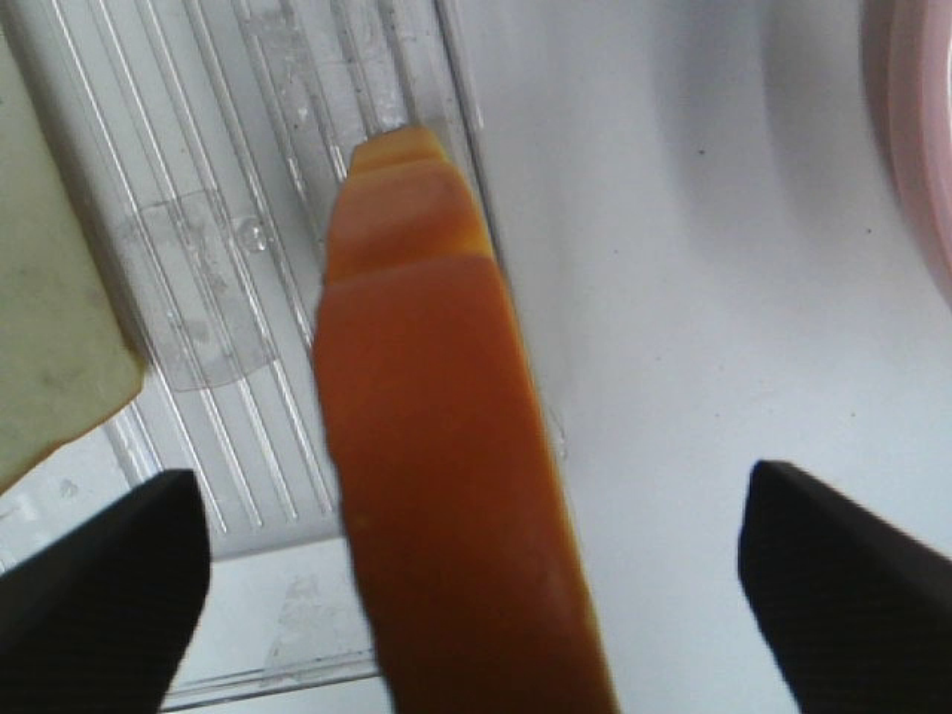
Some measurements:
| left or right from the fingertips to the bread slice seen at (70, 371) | Left. |
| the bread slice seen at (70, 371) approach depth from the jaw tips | 2 inches. |
